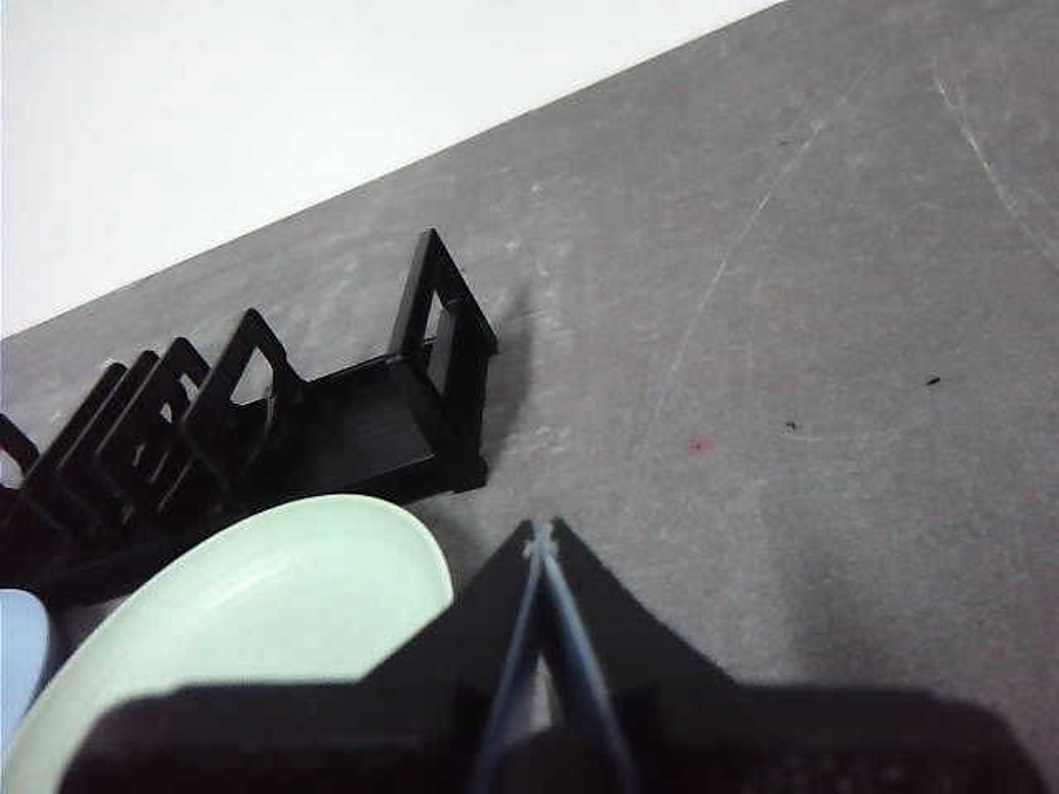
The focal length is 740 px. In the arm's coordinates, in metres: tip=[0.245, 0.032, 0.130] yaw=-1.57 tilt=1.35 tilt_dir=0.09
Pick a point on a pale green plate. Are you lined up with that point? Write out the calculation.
Pale green plate: at (306, 591)
Spot straight below the gripper: below the picture
Error right in the picture ≈ -0.153 m
Error up in the picture ≈ 0.124 m
Picture right, in the arm's axes = (cos(yaw), sin(yaw)) = (cos(-1.57), sin(-1.57)) = (0.001, -1.000)
Picture up, in the arm's axes = (-sin(yaw), cos(yaw)) = (1.000, 0.001)
Move = error right × picture right + error up × picture up = -0.153 × (0.001, -1.000) + 0.124 × (1.000, 0.001) = (0.124, 0.153) m
New position = tip + move = (0.245, 0.032) + (0.124, 0.153) = (0.369, 0.185) m
Length of the move = √(0.124² + 0.153²) = 0.197 m
Lined up (within 0.02 m)? 0.197 ≥ 0.02, so no
